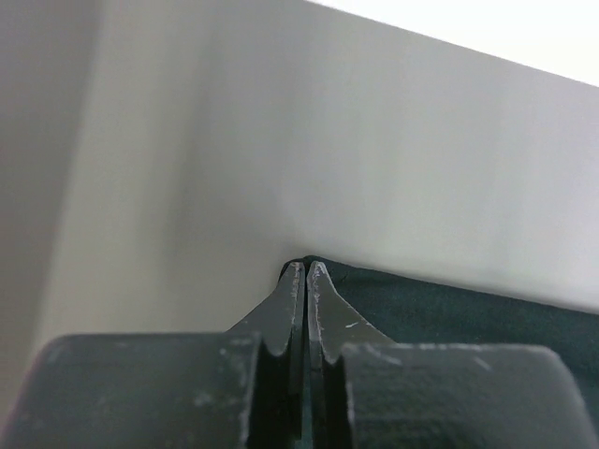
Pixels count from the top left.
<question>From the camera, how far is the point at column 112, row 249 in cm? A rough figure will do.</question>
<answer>14cm</answer>
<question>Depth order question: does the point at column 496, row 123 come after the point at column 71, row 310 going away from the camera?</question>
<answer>yes</answer>
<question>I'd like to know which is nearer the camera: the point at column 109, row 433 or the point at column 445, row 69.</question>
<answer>the point at column 109, row 433</answer>
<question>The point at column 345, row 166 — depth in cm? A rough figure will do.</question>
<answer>15cm</answer>
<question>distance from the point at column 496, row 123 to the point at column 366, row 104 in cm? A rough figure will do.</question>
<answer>6cm</answer>
